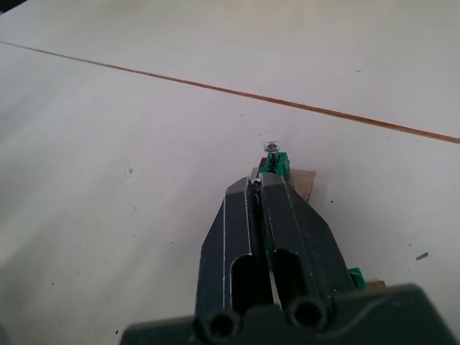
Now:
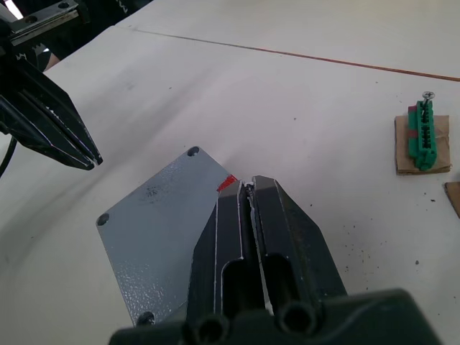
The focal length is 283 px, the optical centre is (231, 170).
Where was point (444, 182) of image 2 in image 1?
hidden
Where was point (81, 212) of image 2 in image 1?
out of view
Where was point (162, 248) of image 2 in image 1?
out of view
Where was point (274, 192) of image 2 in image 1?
on the gripper
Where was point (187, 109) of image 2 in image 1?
out of view
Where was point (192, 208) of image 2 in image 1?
out of view
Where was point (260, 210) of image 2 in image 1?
on the gripper
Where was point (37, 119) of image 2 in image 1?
out of view
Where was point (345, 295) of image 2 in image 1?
on the gripper
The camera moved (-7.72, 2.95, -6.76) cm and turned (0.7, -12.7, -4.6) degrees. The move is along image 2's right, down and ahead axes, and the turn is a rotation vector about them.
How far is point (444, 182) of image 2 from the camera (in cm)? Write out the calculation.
Same point in image 1: hidden, so can't triangulate
Depth by eye ~ 15.4 cm
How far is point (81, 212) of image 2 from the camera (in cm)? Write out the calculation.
Same point in image 1: out of view, so can't triangulate
Depth by eye ~ 21.0 cm
